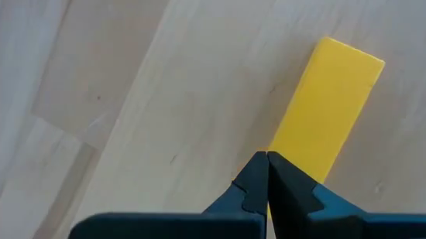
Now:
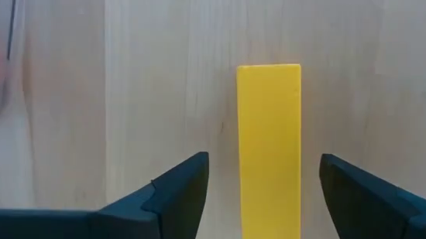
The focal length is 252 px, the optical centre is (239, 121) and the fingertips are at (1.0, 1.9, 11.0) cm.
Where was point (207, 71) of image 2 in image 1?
[286, 30]
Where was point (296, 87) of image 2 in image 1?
[371, 82]
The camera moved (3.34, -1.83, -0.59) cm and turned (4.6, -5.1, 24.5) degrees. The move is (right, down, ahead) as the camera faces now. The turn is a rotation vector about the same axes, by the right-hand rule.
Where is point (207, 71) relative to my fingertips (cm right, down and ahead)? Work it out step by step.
In image 1: (286, 30)
Lens distortion: small
Corrected for the turn = (286, 30) rotated by (-4.6, 5.1, -24.5) degrees = (270, 35)
Parallax in x = 270 - 207 = 63 px
Pixels from centre = 270 - 239 = 31 px
Depth = (focal length × move right - pixels from centre × move ahead) / parallax = (252 × 3.34 - 31 × (-0.59)) / 63 = (841.68 - (-18.29)) / 63 = 859.97 / 63 = 13.7 cm
Right of the camera = (x - centre x) × depth / focal length = (207 - 239) × 13.7 / 252 = -1.7 cm
Down from the camera = (y - centre y) × depth / focal length = (71 - 121) × 13.7 / 252 = -2.7 cm
Offset = (right, down, depth) - fingertips = (-1.7, -2.7, 13.7) - (1.0, 1.9, 11.0) = (-2.7, -4.6, 2.7) cm
Between the fingers? no
